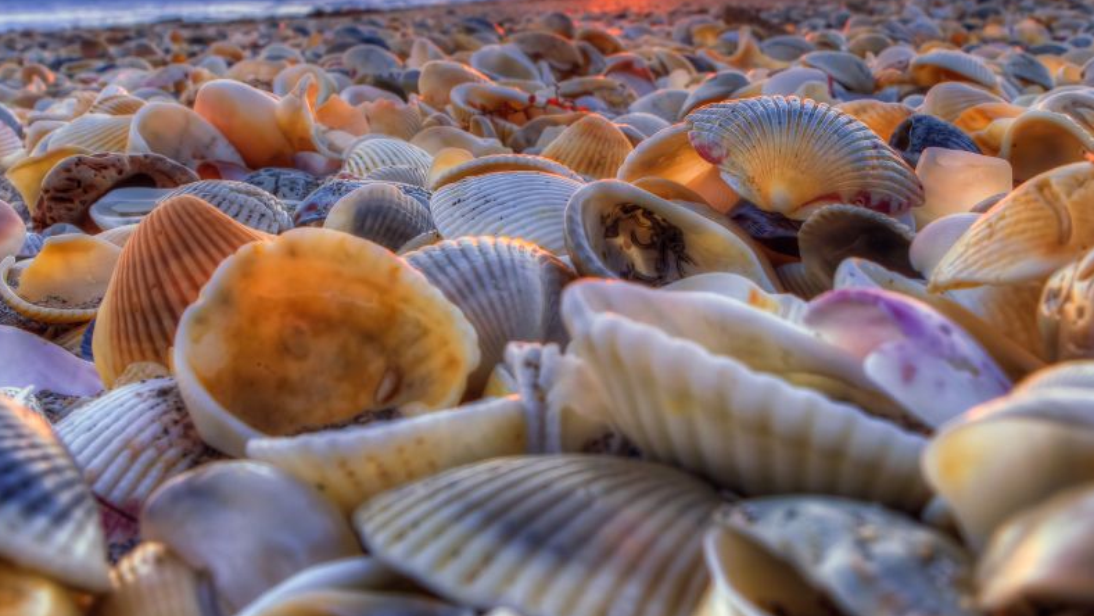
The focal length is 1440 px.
### The ridged shell at (736, 419): how long? (in centimetres)
4.4

### Looking at this photo, what's the depth of the purple shell at (908, 351)? (in centimetres)
18.2

### Distance between the ridged shell at (736, 419) and the clam shell at (556, 550) please
(in centimetres)
2.5

